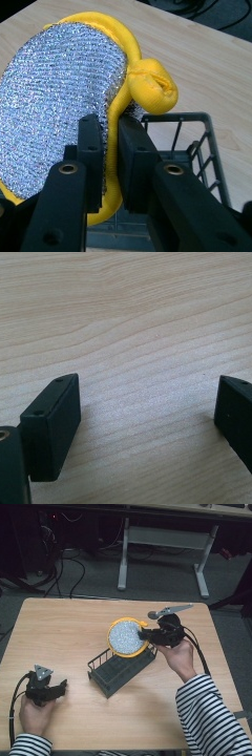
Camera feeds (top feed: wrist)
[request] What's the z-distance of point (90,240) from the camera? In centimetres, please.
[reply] Approximately 22.8 cm.
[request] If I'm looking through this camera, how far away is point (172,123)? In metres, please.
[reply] It's about 0.310 m away.
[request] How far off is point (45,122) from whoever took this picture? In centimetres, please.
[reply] About 11.3 cm.
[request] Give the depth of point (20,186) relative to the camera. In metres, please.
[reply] Looks like 0.117 m.
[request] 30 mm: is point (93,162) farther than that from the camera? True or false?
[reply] true
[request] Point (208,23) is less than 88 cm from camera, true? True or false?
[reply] false
